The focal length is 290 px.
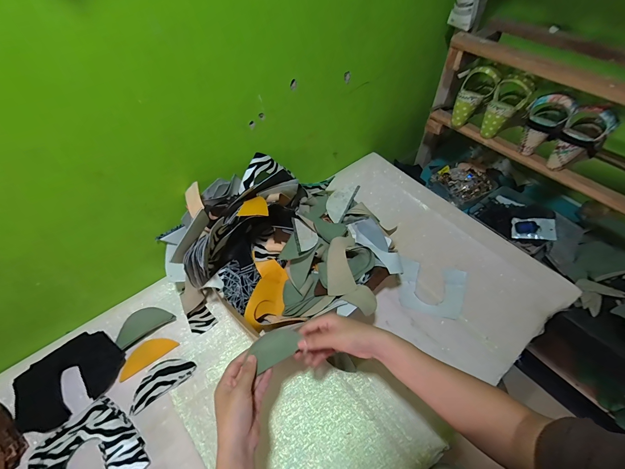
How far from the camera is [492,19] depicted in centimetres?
78.4

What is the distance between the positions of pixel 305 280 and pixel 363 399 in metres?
0.235

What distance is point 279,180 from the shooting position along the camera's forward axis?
0.586 metres

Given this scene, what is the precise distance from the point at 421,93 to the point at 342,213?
51.2 centimetres

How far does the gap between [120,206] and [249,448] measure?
1.413ft

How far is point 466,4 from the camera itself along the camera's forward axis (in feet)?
2.190

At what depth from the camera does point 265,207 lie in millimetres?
511

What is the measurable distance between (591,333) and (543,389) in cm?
57.1

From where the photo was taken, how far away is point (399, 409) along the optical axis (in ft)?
1.670

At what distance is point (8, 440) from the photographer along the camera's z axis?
0.482 m

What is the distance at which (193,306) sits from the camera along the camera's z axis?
60.1cm

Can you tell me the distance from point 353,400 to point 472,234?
0.463m

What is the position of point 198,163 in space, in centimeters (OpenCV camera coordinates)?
(-21.7, -13.6, 55.2)

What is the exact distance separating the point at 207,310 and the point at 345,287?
12.14 inches

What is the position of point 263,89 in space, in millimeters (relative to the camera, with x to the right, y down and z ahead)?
(-91, -271, 542)

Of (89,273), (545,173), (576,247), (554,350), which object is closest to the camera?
(89,273)

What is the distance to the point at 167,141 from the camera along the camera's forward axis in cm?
49.2

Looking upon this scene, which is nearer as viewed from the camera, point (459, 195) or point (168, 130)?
point (168, 130)

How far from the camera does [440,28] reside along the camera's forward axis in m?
0.742

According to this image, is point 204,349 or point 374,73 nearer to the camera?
point 204,349

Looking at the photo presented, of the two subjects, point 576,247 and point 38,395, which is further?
point 576,247

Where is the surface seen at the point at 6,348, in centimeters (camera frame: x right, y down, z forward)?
(-57.2, 21.2, 54.1)

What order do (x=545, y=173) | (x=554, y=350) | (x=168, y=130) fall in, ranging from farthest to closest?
(x=554, y=350) → (x=545, y=173) → (x=168, y=130)
